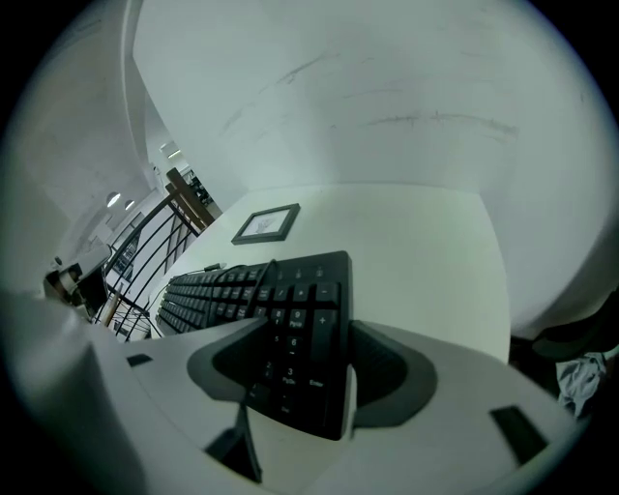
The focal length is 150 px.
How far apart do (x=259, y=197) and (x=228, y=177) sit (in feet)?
0.979

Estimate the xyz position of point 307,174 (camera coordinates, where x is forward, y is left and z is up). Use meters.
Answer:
(0.406, 0.012, 0.217)

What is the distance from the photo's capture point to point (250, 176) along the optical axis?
0.547 m

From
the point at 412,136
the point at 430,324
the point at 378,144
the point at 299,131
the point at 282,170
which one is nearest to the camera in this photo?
the point at 430,324

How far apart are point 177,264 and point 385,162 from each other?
69.7 centimetres

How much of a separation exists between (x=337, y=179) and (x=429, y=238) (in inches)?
10.86

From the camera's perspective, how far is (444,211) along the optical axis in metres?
0.196

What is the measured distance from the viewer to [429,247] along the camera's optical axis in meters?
0.168

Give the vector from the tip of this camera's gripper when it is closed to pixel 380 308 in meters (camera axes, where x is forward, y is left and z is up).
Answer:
(0.039, -0.084, -0.015)

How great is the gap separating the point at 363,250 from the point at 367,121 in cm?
25.9

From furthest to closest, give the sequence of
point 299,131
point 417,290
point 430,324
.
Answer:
point 299,131
point 417,290
point 430,324

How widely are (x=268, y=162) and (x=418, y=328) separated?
55.5cm

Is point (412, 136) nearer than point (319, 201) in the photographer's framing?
Yes

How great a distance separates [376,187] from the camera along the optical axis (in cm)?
30.6

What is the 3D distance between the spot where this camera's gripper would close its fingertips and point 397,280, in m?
0.123

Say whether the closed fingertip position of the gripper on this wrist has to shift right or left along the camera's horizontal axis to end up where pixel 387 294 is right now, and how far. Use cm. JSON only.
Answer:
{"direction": "right", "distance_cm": 9.5}

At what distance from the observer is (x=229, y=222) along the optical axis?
0.456 meters

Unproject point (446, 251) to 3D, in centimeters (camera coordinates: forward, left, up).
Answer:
(15.4, -18.2, -0.6)

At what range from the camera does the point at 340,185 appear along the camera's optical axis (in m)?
0.364

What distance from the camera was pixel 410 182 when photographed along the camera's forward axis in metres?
0.268

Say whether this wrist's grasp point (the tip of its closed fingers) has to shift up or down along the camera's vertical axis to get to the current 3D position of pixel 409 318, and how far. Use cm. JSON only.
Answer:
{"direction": "down", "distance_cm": 2.2}

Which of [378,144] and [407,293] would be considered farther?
[378,144]

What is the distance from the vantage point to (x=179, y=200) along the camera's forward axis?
2.151 m

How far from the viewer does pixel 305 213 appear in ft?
1.066

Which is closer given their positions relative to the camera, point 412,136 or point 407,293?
point 407,293

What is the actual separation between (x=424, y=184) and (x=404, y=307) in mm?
274

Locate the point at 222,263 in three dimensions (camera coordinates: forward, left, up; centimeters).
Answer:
(30.2, 20.1, -3.7)
